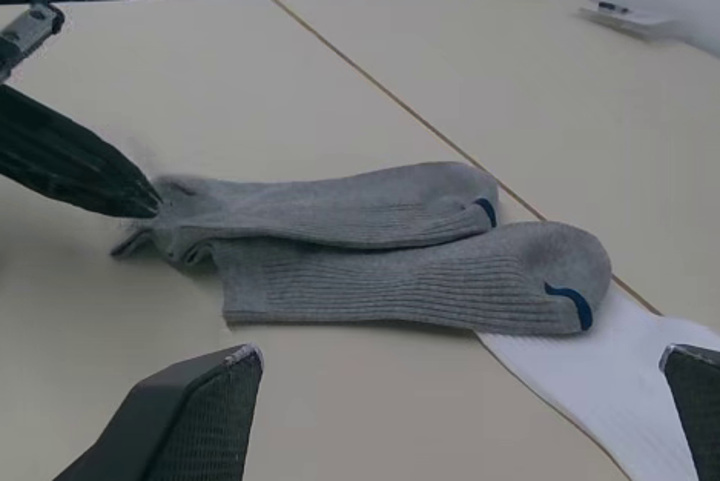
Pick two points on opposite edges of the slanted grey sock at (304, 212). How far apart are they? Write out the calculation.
Physical size ≈ 18.1 cm
Endpoints: (141, 221), (495, 202)
Size in pixels = √((495 − 141)² + (221 − 202)²) = 355 px
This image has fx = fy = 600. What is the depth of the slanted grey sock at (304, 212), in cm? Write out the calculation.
Distance = focal length × physical size / size in pixels = 600 × 18.1 / 355 = 30.6 cm
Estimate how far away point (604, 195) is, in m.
0.372
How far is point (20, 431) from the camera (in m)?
0.204
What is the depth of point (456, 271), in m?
0.280
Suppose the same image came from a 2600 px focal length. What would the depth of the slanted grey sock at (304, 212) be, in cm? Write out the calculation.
Distance = focal length × physical size / size in pixels = 2600 × 18.1 / 355 = 132.6 cm
